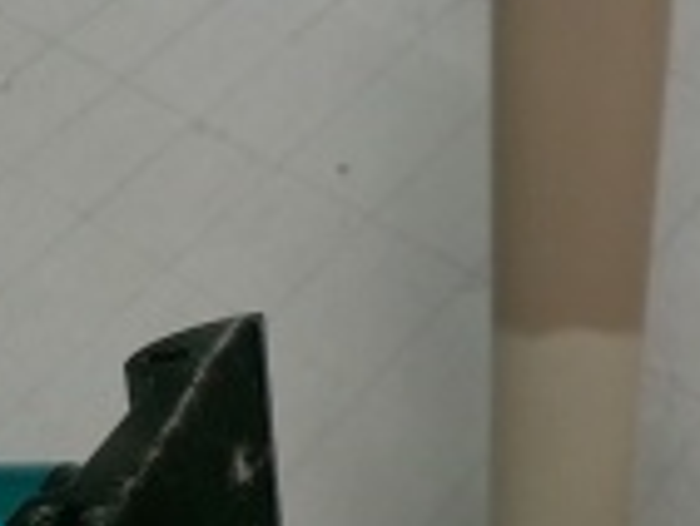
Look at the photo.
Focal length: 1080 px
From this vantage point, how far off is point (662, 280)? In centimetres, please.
14.2
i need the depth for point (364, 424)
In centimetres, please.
13.9
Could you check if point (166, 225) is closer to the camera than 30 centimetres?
yes
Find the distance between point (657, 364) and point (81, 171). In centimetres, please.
9.9
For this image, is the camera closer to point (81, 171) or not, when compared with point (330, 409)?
no
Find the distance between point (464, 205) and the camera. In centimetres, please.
15.9
